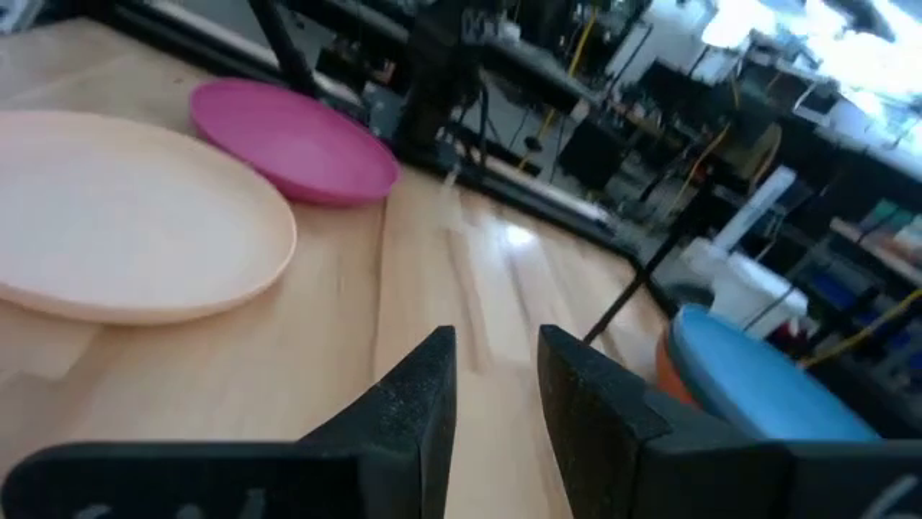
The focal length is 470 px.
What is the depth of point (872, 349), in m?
2.735
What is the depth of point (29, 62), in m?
0.357
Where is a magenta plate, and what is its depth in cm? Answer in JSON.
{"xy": [296, 137], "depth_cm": 47.0}
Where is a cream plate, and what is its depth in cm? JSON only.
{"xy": [131, 216], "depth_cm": 27.8}
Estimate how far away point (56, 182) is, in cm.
27.0
